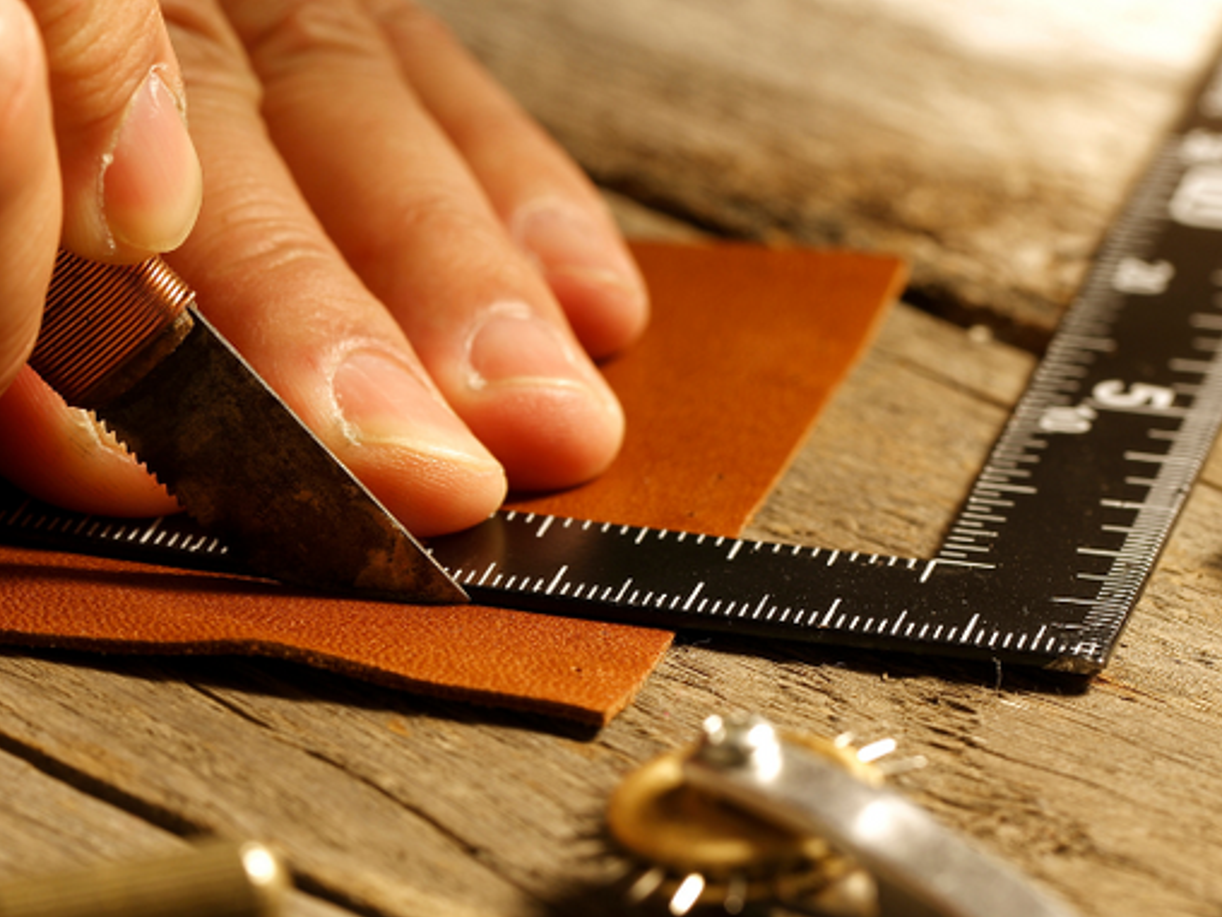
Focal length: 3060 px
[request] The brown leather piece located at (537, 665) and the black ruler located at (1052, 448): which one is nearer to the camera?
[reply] the brown leather piece
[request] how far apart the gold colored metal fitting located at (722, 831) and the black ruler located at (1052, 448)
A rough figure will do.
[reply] 10 centimeters
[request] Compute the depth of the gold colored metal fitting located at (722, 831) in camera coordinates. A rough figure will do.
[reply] 26 centimeters
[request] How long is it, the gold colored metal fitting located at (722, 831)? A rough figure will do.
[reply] 2 centimeters
